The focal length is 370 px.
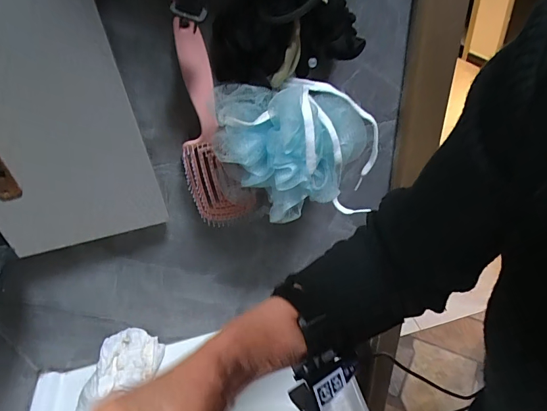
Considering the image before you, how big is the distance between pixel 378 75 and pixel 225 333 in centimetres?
33.4

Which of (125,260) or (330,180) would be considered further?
(125,260)

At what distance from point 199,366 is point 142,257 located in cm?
28.4

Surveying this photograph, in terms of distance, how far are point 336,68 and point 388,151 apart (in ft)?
0.49

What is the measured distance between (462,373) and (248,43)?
1.42 m

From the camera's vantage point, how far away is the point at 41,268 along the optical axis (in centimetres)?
49.2

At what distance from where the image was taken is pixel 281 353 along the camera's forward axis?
305 millimetres

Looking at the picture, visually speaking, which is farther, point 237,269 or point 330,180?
point 237,269

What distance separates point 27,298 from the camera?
0.51m

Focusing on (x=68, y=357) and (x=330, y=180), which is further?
(x=68, y=357)

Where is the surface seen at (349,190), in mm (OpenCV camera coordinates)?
(106, -21, 520)

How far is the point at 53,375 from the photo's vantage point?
1.973ft

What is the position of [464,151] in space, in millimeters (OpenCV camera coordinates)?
(155, -43, 300)

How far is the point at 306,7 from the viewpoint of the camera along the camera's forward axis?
0.929ft

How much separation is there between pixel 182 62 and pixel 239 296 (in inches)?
14.91

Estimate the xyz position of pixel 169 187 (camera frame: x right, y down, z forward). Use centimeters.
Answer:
(-12.6, -2.2, 46.0)

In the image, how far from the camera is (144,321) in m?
0.59

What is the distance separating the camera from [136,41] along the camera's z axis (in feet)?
1.15

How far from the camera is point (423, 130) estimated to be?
49.8 centimetres

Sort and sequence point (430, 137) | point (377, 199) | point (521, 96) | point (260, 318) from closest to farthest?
1. point (521, 96)
2. point (260, 318)
3. point (430, 137)
4. point (377, 199)

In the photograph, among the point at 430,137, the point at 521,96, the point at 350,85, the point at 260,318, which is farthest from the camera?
the point at 430,137

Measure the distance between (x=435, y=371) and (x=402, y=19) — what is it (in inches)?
50.83

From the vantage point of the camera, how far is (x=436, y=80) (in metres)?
0.46
